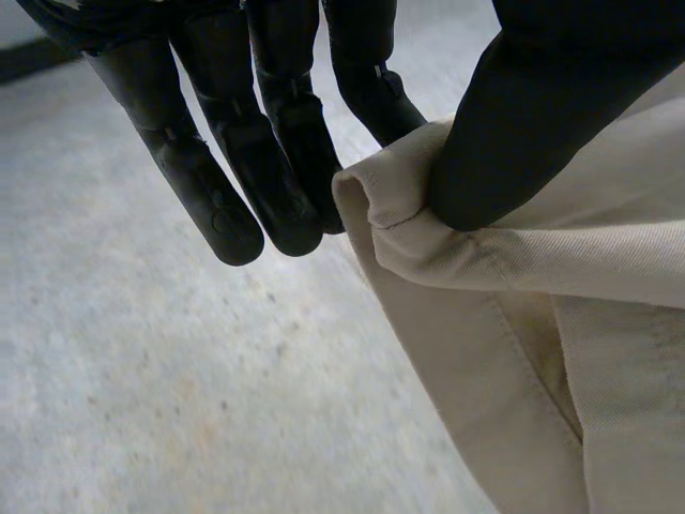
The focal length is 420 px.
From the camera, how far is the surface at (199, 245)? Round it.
~73 cm

